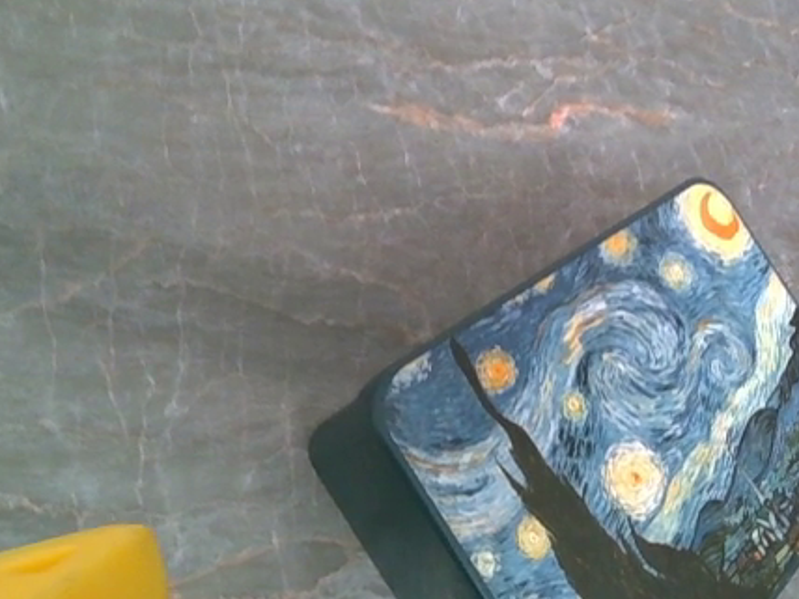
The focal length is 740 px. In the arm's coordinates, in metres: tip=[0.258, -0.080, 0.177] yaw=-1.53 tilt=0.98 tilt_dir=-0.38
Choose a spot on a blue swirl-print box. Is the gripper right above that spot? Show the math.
Blue swirl-print box: pixel (633, 443)
Going straight down, the gripper lands at: (247, 590)
Offset right in the picture ≈ 0.096 m
Offset up in the picture ≈ 0.041 m
Picture right, in the arm's axes = (cos(yaw), sin(yaw)) = (cos(-1.53), sin(-1.53)) = (0.041, -0.999)
Picture up, in the arm's axes = (-sin(yaw), cos(yaw)) = (0.999, 0.041)
Move = offset right × picture right + offset up × picture up = 0.096 × (0.041, -0.999) + 0.041 × (0.999, 0.041) = (0.045, -0.094) m
New position = tip + move = (0.258, -0.080) + (0.045, -0.094) = (0.303, -0.174) m
Length of the move = √(0.045² + (-0.094)²) = 0.104 m
Lined up (within 0.02 m)? 0.104 ≥ 0.02, so no
